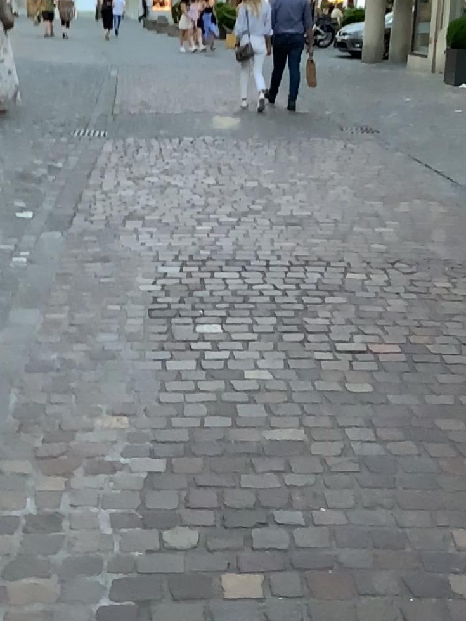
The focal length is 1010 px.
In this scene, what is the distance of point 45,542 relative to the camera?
8.20ft

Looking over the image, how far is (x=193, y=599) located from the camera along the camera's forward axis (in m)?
2.26

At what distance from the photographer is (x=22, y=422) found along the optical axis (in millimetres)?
3194

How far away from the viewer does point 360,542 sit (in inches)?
98.8

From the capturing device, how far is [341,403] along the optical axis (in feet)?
11.1

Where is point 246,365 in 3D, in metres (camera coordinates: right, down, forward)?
(0.05, 0.20, 3.70)

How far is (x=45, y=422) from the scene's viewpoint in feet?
10.5

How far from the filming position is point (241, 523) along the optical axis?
2597mm

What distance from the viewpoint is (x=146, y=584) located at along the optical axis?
7.59 ft

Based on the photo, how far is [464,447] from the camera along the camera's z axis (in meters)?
3.06
